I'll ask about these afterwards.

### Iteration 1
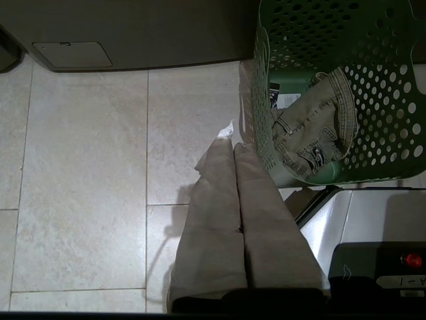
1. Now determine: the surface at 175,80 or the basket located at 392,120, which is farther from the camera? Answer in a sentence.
Given the surface at 175,80 and the basket located at 392,120, the farther one from the lens is the surface at 175,80.

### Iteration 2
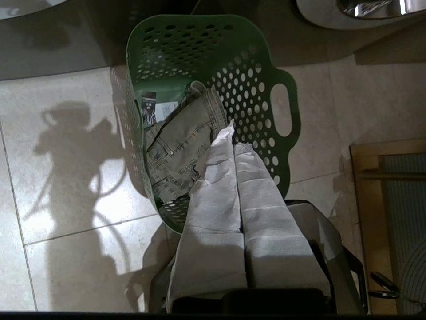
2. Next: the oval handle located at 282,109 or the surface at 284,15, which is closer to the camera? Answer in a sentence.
From the camera's viewpoint, the closer of the oval handle located at 282,109 and the surface at 284,15 is the surface at 284,15.
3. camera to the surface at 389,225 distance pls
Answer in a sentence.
The range from the camera to the surface at 389,225 is 38.1 in.
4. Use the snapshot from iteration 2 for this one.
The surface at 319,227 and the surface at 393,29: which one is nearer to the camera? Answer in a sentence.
Out of the surface at 319,227 and the surface at 393,29, closest to the camera is the surface at 319,227.

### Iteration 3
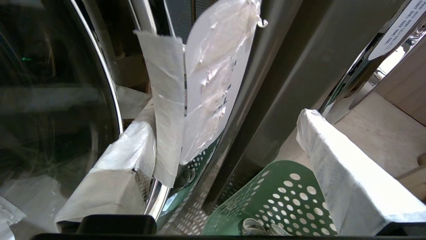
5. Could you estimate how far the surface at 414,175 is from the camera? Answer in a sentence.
Relative to the camera, the surface at 414,175 sits at a depth of 28.7 in.

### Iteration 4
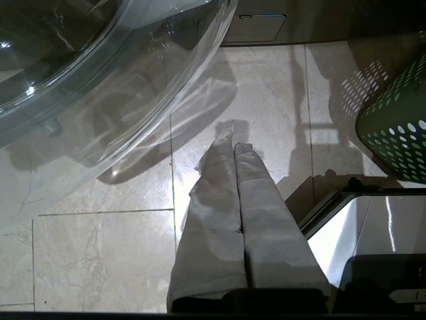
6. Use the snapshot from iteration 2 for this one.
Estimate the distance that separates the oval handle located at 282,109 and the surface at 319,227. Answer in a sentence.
Measured in 3D, the distance from the oval handle located at 282,109 to the surface at 319,227 is 16.5 in.
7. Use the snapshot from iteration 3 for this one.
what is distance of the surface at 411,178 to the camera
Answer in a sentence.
The camera is separated from the surface at 411,178 by 29.1 in.
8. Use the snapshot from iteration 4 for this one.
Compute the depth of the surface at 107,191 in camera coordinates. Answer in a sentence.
From the lens, the surface at 107,191 is about 25.9 in away.
